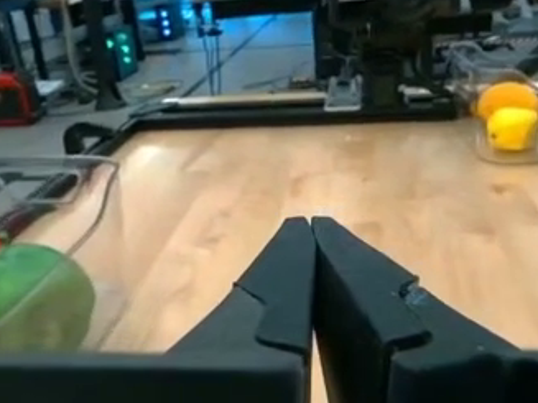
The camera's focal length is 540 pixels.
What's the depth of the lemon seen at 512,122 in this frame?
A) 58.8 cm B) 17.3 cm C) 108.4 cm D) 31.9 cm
A) 58.8 cm
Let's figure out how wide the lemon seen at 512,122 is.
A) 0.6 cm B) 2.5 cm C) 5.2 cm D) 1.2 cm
C) 5.2 cm
